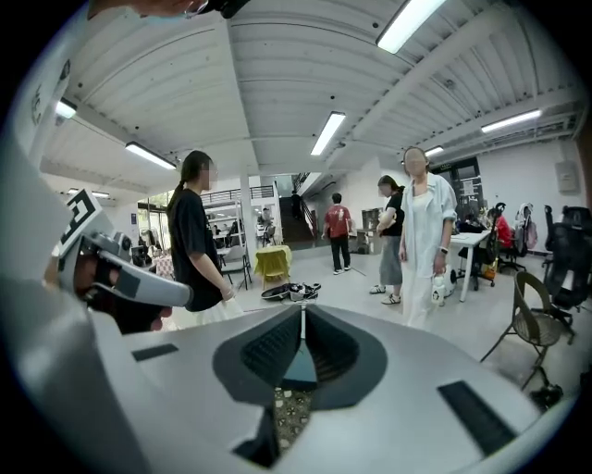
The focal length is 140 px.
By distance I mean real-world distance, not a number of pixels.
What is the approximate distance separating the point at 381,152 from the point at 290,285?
4.10 meters

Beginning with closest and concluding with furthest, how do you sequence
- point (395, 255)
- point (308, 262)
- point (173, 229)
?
point (173, 229)
point (395, 255)
point (308, 262)

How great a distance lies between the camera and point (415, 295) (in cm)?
81.3

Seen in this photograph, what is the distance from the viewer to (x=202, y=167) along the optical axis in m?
0.65

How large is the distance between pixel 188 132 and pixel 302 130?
2.08 metres

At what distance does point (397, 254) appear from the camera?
133.8 centimetres

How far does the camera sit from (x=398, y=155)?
3301mm

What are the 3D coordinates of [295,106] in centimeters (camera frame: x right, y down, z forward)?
(-6.2, -196.2, 165.0)

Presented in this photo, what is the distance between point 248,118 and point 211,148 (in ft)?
3.70

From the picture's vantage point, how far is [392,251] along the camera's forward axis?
4.476 feet

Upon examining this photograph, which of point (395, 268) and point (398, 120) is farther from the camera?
point (398, 120)

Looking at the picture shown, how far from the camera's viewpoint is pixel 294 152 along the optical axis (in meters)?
3.19

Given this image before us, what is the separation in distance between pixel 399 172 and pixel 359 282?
347.7 cm

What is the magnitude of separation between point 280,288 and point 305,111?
285.5cm

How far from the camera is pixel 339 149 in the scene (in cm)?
304.7

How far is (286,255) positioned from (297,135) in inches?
91.31

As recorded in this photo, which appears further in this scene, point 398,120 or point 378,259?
point 378,259

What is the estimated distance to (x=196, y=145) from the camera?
2047mm

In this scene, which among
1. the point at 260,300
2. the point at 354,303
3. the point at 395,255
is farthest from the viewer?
the point at 260,300

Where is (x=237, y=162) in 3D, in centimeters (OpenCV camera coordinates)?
(-160.5, -189.5, 317.0)

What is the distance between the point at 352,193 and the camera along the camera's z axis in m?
4.71

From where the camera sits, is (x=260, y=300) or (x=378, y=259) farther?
(x=378, y=259)

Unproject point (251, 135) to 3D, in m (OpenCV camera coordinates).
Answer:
(-0.926, -1.919, 2.247)
